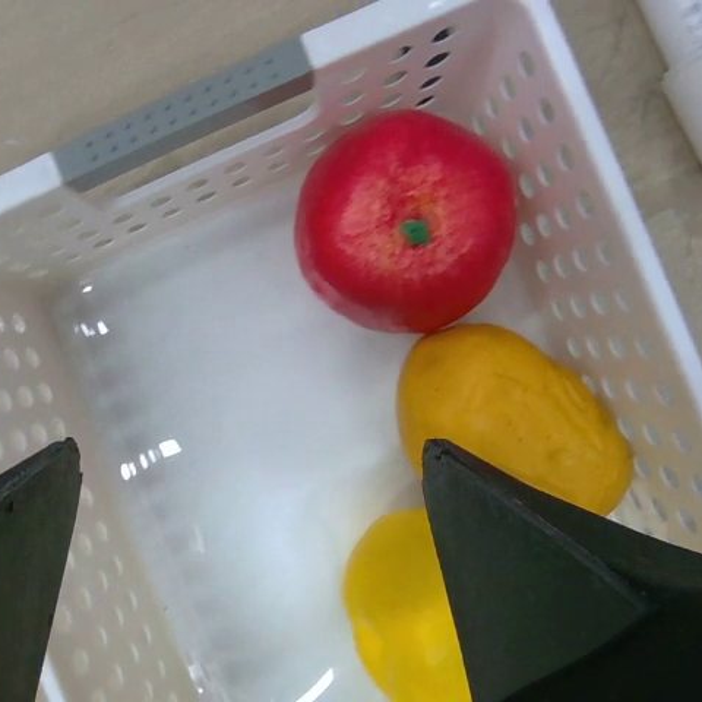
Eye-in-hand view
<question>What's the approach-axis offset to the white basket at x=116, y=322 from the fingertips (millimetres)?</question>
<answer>114 millimetres ahead.</answer>
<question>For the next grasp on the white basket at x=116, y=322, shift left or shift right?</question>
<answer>The white basket at x=116, y=322? left.</answer>
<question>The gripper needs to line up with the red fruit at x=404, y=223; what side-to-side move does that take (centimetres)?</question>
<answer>Something like 4.5 centimetres right.</answer>
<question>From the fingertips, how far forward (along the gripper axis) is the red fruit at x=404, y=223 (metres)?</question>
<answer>0.076 metres in the pointing direction.</answer>
